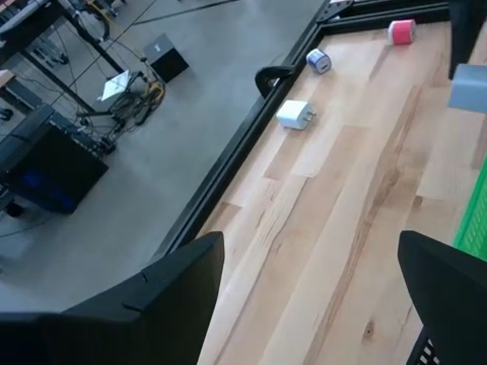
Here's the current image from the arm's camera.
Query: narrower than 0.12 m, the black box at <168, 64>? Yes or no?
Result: No.
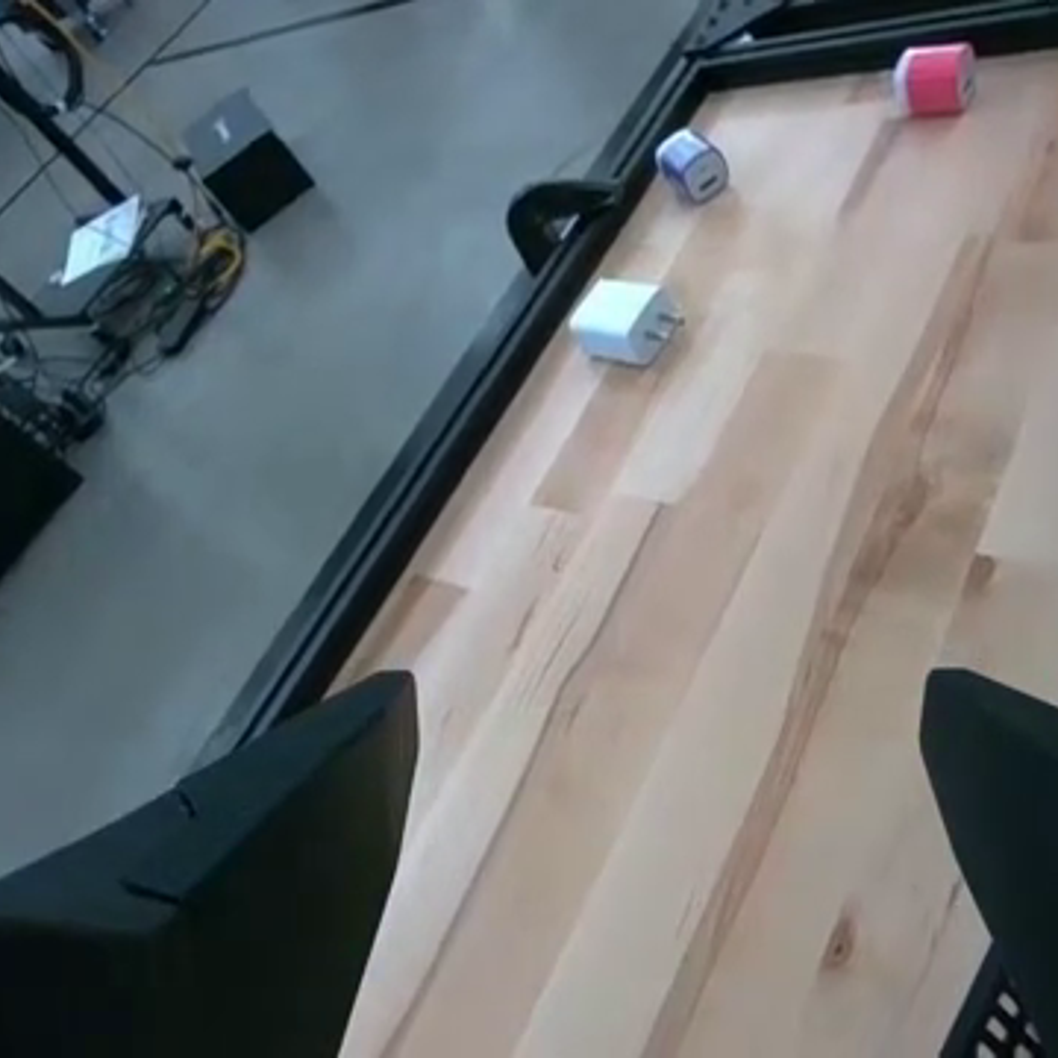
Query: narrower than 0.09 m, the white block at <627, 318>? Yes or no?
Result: Yes.
